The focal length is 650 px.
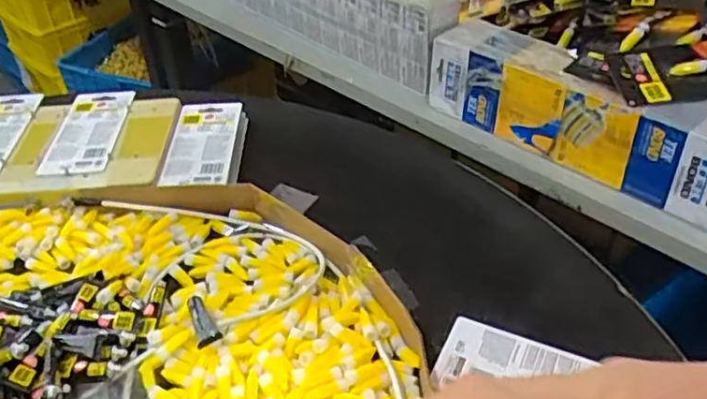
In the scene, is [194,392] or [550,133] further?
[550,133]

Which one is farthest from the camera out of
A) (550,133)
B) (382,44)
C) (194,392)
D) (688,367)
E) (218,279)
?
(382,44)

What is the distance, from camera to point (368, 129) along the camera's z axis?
78.2 centimetres

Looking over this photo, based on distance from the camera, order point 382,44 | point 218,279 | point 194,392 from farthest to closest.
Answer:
point 382,44
point 218,279
point 194,392

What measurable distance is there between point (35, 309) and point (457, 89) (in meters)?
0.500

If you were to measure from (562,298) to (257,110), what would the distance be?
0.417 metres

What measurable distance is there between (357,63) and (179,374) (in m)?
0.530

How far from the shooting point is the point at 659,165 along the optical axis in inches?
24.55

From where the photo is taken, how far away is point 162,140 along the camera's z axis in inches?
27.37

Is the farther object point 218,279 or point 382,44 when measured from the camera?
point 382,44

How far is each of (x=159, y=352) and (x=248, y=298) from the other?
0.287 ft

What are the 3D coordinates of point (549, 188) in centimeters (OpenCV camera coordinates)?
(20.8, -1.1, 69.6)

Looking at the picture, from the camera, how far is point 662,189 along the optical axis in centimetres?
63.3

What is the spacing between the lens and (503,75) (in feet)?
2.329

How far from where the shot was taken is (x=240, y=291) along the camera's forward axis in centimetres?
56.4

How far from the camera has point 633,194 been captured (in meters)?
0.657

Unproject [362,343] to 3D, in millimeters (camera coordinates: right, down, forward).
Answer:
(7, 112, 510)

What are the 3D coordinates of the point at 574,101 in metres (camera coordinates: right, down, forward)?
(0.223, -0.098, 0.661)

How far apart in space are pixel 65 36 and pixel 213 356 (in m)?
1.801

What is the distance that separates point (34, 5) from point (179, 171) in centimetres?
152.7

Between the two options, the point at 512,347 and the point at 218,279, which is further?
the point at 218,279

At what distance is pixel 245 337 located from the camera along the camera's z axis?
516 mm

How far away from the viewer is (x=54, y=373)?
0.482 m
